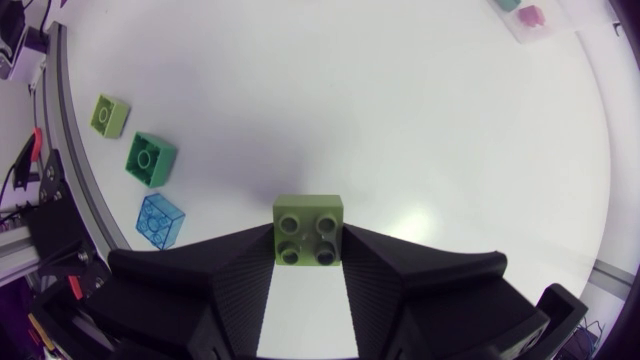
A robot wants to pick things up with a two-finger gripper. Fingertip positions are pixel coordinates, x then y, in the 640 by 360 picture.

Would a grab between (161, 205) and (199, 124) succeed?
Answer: No

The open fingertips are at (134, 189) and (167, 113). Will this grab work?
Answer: Yes

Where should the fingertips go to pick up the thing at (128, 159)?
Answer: [[130, 140], [191, 173]]

